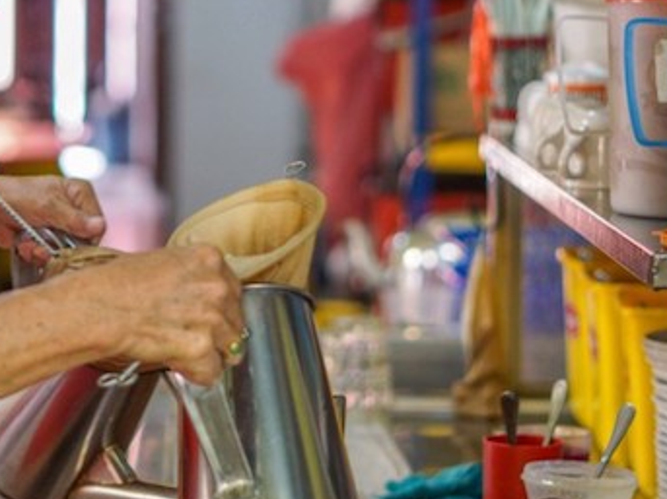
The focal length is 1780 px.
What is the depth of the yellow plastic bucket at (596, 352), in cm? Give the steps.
Edge pixels: (592, 250), (606, 433)
Real size across the view ≈ 29.8 cm
Size in pixels = √((606 − 592)² + (433 − 250)²) = 184 px
Distance from the camera = focal length × real size ÷ size in pixels = 1780 × 29.8 ÷ 184 = 288.3 cm
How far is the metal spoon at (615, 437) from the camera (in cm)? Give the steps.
Edge pixels: (629, 402), (599, 477)
Real size across the view ≈ 9.3 cm
Size in pixels = √((629 − 599)² + (477 − 402)²) = 81 px
Distance from the camera = focal length × real size ÷ size in pixels = 1780 × 9.3 ÷ 81 = 204.4 cm
